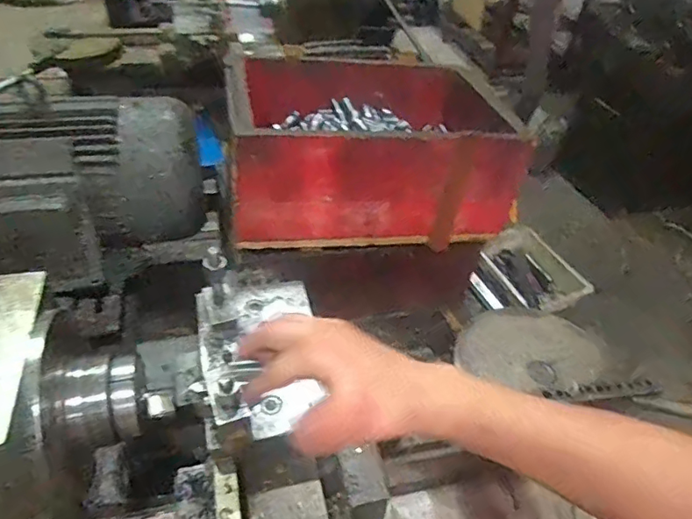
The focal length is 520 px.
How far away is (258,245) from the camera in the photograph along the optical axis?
64.8 cm

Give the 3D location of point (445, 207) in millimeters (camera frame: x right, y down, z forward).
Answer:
(127, -66, 667)

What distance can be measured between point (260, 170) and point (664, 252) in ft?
6.516

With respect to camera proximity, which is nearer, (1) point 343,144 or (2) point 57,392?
(2) point 57,392

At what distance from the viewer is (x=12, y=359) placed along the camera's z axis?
367 millimetres

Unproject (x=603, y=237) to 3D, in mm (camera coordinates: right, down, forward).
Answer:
(1077, -94, 2190)

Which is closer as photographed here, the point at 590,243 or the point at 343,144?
the point at 343,144

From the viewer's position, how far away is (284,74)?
0.762 m

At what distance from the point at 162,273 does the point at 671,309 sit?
1927mm

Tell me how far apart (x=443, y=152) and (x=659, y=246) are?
185.4 cm

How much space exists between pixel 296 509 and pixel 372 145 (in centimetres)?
37.5

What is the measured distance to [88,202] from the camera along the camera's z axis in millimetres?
610

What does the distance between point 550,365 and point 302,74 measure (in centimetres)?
51.6

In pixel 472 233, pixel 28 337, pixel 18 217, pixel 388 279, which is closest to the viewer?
pixel 28 337

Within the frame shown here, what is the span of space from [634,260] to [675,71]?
745 mm

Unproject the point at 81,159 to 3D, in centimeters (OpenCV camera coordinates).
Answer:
(-30.8, -11.6, 60.9)

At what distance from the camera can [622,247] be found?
2157 mm

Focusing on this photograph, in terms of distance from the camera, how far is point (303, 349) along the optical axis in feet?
1.081

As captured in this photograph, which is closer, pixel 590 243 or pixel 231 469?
pixel 231 469

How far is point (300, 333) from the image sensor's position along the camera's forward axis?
13.24 inches

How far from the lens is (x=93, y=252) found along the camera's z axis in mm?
617

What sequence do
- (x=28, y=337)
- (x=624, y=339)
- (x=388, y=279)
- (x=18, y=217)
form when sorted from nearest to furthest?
(x=28, y=337) < (x=18, y=217) < (x=388, y=279) < (x=624, y=339)

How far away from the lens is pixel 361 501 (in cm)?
46.6
